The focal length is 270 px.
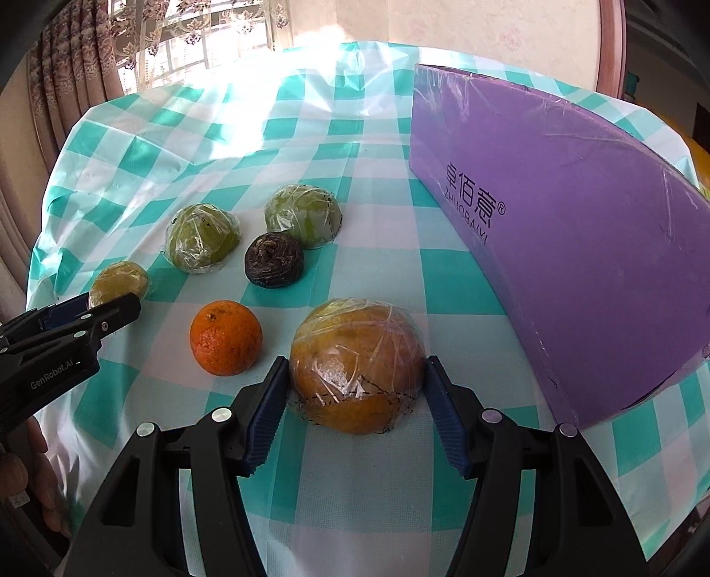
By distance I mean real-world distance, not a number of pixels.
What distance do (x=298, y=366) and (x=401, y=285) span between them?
85 mm

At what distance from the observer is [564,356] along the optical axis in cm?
9.0

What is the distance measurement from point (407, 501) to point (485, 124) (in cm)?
17.9

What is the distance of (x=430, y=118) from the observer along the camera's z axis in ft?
0.594

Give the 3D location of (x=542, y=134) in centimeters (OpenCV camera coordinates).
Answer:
(7.3, -6.3, 7.5)

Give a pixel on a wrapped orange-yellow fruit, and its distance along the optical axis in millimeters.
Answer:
(357, 360), 96 millimeters

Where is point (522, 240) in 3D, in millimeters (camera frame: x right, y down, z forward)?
(78, -26, 111)

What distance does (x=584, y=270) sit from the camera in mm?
74

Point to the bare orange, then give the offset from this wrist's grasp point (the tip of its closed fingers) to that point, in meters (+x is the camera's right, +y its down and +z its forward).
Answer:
[225,337], offset (-0.060, -0.017, -0.017)

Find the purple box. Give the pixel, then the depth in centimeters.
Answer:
(577, 231), 7.5 centimeters

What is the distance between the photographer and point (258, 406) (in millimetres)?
78

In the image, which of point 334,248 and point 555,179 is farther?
point 334,248

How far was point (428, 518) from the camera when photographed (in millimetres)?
82

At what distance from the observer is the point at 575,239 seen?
0.077 m

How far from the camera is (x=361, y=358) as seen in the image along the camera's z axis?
0.096 metres

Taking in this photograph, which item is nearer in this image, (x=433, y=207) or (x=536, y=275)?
(x=536, y=275)

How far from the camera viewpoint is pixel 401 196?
0.232m

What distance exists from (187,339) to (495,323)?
18.4 cm

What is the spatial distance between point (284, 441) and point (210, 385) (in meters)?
0.052

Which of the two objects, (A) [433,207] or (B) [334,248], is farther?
(A) [433,207]
